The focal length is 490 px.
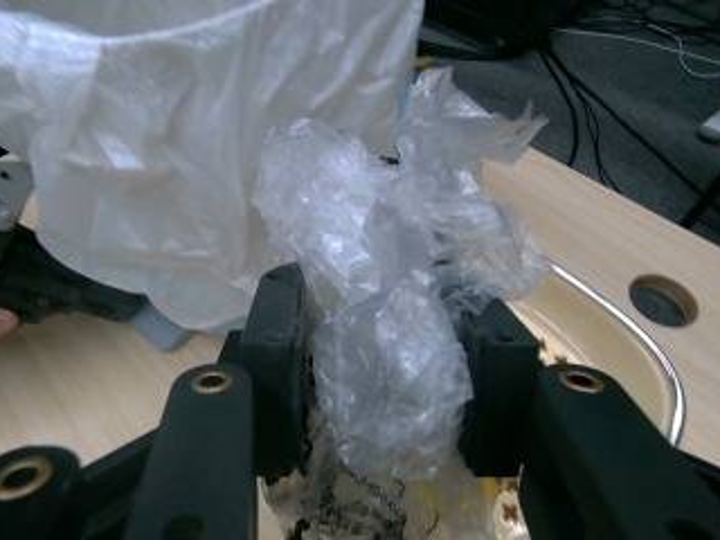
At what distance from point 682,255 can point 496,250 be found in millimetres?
411

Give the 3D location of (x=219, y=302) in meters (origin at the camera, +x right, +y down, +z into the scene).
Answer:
(-0.085, 0.020, 0.289)

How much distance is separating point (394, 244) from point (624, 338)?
345 millimetres

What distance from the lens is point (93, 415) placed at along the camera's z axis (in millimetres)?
324

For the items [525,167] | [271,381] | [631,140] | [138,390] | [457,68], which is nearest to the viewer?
[271,381]

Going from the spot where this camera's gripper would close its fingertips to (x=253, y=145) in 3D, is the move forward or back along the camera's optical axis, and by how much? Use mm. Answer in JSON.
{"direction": "forward", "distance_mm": 93}

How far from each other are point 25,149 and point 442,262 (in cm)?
21.7

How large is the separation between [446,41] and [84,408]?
1785 mm

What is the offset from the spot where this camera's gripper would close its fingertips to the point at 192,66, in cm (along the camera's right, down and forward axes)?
(-6.2, -8.4, 6.4)

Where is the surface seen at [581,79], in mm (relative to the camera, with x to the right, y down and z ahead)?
(728, -627, 1664)

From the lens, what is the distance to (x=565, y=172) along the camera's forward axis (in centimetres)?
48.2

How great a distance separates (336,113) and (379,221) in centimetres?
15.4

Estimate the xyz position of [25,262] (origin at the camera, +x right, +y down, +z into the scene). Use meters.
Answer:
(-0.217, -0.005, 0.300)

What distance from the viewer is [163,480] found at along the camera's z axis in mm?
53

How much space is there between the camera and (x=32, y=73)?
0.165 meters

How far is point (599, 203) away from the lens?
0.458 meters

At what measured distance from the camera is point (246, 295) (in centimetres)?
27.9

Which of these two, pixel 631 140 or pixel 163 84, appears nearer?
pixel 163 84

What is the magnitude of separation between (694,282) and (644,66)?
5.363 ft

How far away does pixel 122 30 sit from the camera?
31.0 centimetres

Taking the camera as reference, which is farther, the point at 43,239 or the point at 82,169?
the point at 43,239

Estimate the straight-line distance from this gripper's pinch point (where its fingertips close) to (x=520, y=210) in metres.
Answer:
0.372

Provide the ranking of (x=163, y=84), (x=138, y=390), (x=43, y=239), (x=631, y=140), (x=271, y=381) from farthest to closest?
1. (x=631, y=140)
2. (x=138, y=390)
3. (x=43, y=239)
4. (x=163, y=84)
5. (x=271, y=381)

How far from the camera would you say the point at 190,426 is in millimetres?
61

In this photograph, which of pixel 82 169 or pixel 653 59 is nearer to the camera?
pixel 82 169

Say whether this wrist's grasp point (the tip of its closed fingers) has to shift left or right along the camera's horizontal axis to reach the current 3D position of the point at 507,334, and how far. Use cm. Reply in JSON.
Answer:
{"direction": "right", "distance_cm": 2.3}

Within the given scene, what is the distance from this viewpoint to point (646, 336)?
37.6 cm
